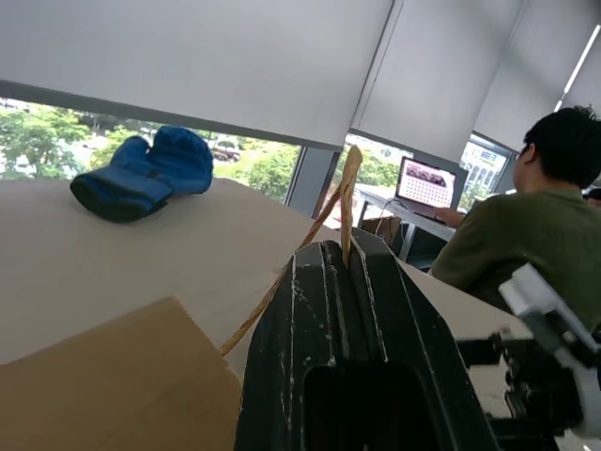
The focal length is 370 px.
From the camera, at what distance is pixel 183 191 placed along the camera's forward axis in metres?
0.619

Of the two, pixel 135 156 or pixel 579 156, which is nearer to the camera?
pixel 135 156

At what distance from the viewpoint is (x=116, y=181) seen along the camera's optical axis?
51.3cm

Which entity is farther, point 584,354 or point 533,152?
point 533,152

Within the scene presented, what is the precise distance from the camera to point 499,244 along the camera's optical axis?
2.881 ft

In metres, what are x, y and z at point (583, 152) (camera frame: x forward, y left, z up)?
(0.887, -0.682, 0.175)

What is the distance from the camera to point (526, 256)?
859 mm

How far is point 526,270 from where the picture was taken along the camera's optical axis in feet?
0.796

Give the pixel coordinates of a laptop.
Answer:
(424,181)

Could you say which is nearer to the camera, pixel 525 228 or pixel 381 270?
pixel 381 270

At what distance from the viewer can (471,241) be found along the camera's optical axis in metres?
0.902

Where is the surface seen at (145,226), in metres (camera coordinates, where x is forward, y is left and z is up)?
(0.517, 0.216, -0.002)

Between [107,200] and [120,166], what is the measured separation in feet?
0.335

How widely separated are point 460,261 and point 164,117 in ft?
2.701

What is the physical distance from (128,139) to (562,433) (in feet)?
2.278

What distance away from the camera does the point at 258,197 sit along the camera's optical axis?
32.48 inches

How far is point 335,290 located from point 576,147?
3.514 ft

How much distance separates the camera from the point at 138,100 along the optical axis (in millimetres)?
885
